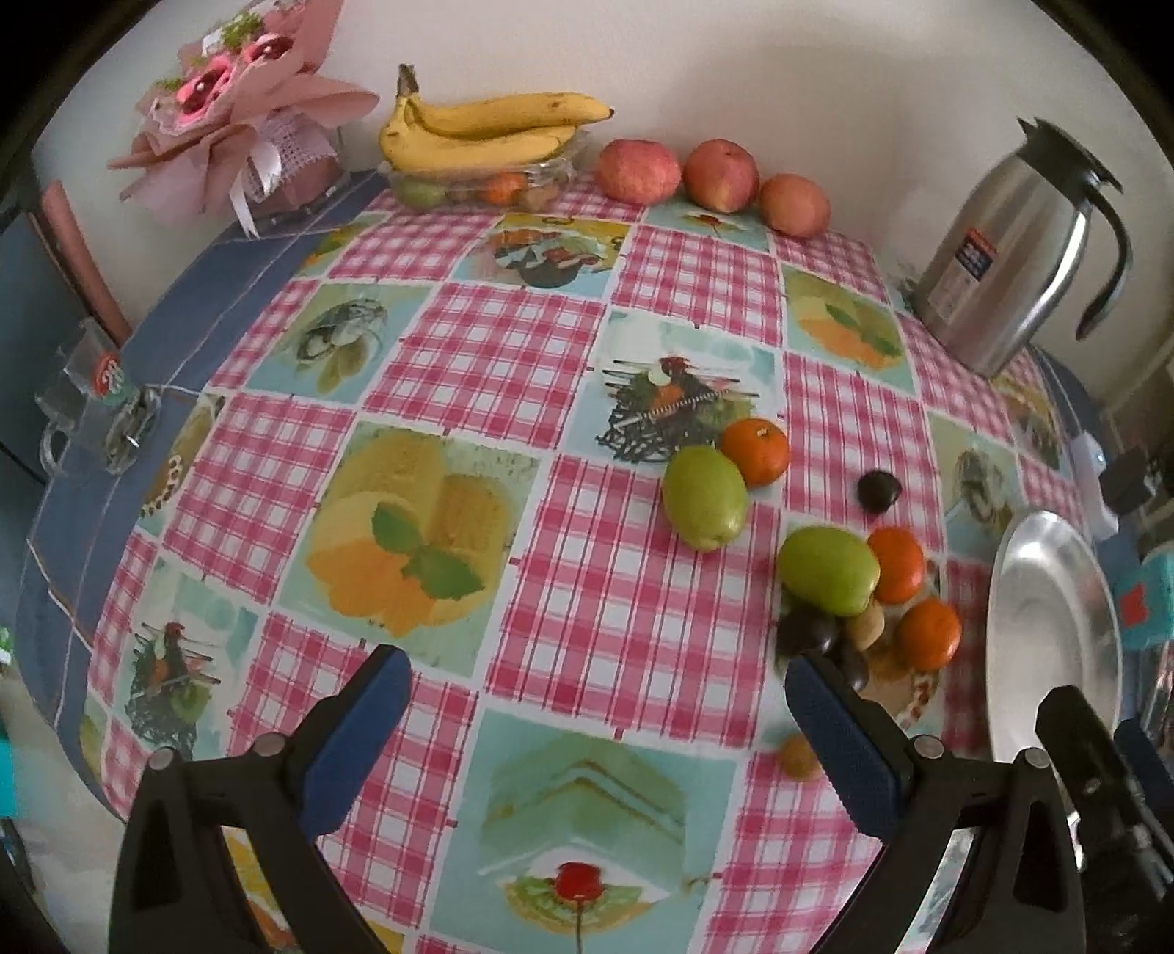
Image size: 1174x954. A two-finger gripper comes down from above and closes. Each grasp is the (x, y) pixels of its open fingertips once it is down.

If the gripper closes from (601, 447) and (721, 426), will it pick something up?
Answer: No

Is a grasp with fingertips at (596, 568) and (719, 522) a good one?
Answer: No

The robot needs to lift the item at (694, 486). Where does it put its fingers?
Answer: [[625, 542], [768, 499]]

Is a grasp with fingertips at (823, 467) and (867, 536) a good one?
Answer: No

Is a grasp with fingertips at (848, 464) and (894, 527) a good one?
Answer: Yes

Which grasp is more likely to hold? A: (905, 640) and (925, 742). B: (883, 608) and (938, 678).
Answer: B

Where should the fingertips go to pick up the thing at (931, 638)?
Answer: [[905, 587], [925, 691]]

